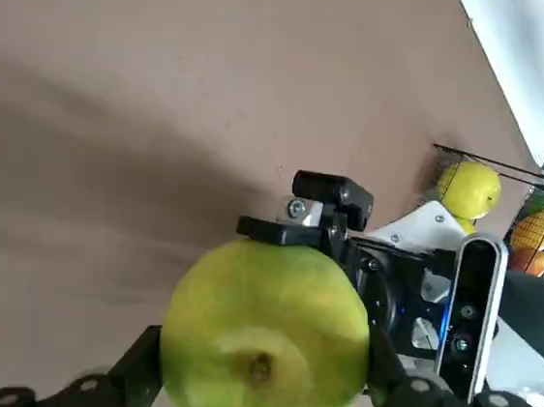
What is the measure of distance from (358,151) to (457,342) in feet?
1.466

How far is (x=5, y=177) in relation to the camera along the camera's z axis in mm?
350

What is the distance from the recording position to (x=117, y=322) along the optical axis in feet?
1.532

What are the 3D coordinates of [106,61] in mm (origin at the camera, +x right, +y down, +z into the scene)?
(-155, -134, 362)

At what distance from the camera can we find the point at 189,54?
40.3cm

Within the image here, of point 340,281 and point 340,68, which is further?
point 340,68

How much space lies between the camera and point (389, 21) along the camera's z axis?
54.3 cm

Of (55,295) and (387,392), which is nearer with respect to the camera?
(387,392)

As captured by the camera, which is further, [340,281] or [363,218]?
[363,218]

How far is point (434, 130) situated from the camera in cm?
70.0

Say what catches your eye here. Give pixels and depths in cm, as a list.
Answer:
- apple (263, 340): 12.1 cm

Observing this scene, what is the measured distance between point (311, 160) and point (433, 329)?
1.211 ft

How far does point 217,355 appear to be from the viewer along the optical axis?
0.400 ft

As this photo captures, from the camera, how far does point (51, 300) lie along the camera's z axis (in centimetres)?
41.2

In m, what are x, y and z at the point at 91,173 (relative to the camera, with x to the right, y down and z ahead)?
(-0.183, -0.030, 0.390)

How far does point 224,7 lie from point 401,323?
1.182 ft

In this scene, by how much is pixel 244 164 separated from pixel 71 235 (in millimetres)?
214

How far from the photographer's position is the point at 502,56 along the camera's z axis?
2.444ft
